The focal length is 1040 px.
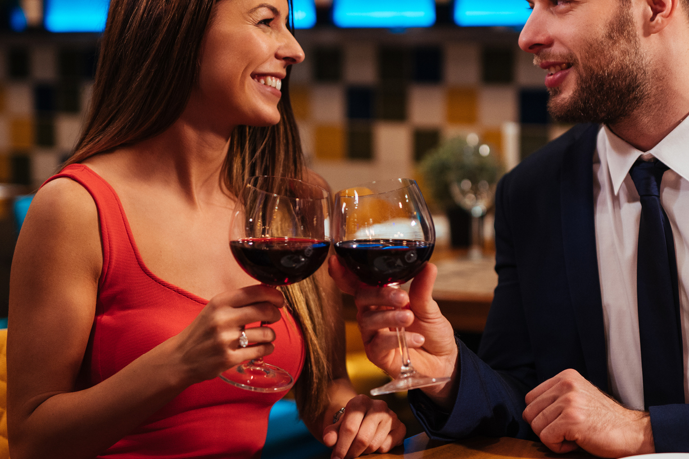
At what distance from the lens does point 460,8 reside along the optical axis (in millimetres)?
3636

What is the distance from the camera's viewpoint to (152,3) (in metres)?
1.57

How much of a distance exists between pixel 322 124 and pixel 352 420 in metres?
2.66

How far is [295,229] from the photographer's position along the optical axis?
3.94ft

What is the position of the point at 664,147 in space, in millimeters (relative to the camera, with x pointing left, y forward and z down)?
(-502, 1603, -129)

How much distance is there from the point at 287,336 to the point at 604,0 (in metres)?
0.74

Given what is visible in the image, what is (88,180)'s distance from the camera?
1.51 meters

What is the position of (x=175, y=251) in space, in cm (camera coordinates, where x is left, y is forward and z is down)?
(25, 157, 3)

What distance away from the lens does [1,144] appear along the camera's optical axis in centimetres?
473

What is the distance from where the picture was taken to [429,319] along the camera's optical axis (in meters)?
1.37

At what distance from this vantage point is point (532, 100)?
3.56 metres

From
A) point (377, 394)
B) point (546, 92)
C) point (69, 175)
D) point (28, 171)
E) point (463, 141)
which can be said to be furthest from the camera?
point (28, 171)

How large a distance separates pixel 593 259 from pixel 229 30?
660 mm

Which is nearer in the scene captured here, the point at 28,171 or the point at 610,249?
the point at 610,249

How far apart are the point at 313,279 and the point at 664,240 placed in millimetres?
551

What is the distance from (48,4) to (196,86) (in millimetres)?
3179

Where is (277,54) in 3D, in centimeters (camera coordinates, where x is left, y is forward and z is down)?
(10, 162, -27)

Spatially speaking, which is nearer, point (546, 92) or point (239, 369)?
point (239, 369)

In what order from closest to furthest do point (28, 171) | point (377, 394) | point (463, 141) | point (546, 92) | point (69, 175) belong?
point (377, 394)
point (69, 175)
point (463, 141)
point (546, 92)
point (28, 171)

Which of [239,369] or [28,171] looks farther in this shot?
[28,171]

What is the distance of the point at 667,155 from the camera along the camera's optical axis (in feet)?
5.24

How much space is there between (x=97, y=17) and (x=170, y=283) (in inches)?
123

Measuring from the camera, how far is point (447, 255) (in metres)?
3.04
